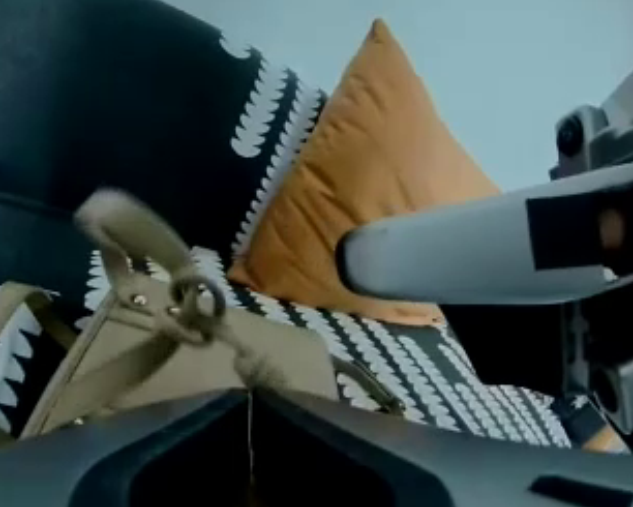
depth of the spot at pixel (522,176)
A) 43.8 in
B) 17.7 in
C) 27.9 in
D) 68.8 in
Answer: A
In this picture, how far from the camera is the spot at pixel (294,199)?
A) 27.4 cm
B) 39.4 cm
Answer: B
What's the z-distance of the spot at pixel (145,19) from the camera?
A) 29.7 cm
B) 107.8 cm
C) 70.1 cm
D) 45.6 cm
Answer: A
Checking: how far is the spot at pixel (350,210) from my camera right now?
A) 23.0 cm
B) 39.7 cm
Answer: B
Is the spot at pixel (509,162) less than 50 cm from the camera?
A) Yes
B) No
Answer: B
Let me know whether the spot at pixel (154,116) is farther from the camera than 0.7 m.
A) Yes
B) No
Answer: B
